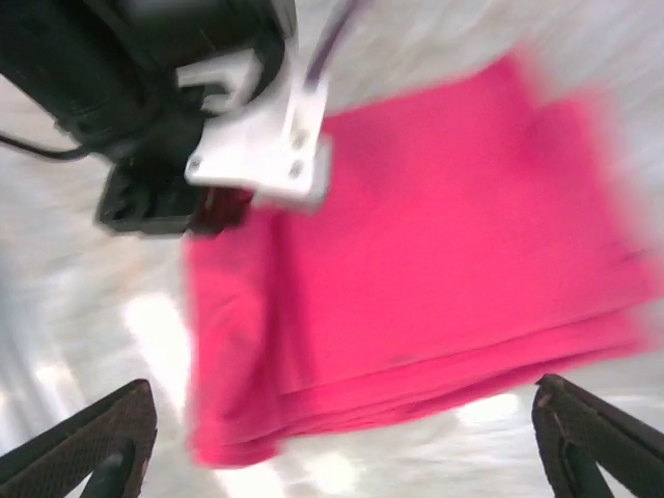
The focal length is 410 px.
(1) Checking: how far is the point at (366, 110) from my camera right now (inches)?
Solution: roughly 13.5 inches
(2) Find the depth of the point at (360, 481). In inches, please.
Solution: roughly 11.6 inches
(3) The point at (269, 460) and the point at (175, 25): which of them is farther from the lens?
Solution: the point at (269, 460)
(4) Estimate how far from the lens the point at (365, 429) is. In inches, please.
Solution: roughly 11.9 inches
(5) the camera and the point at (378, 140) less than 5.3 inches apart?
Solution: no
